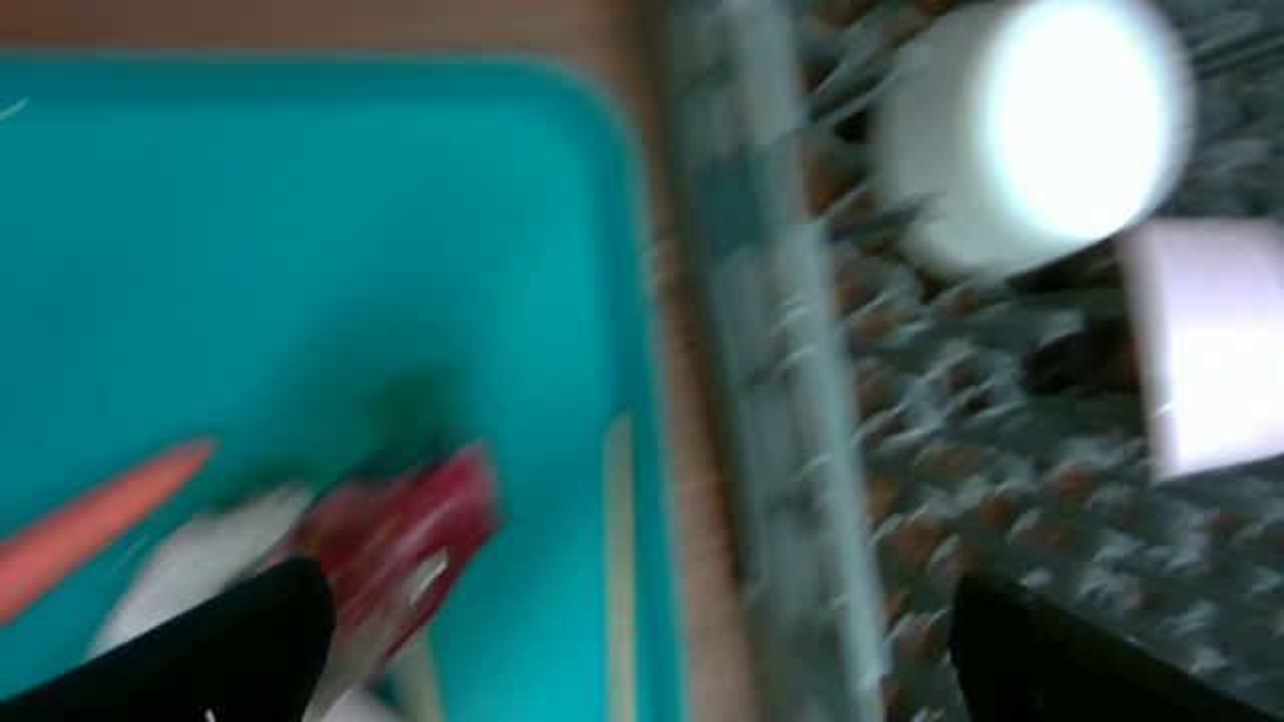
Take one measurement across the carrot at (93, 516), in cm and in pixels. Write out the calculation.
Actual size ≈ 1.9 cm
Edges: (78, 496), (111, 539)
Size in pixels = √((111 − 78)² + (539 − 496)²) = 54 px
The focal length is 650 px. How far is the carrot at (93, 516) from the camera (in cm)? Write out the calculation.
Depth = focal length × actual size ÷ size in pixels = 650 × 1.9 ÷ 54 = 22.9 cm
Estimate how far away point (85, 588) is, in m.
0.246
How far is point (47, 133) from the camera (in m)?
0.237
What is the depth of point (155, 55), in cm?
24.7
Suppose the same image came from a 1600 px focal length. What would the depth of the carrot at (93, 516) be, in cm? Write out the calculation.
Depth = focal length × actual size ÷ size in pixels = 1600 × 1.9 ÷ 54 = 56.3 cm
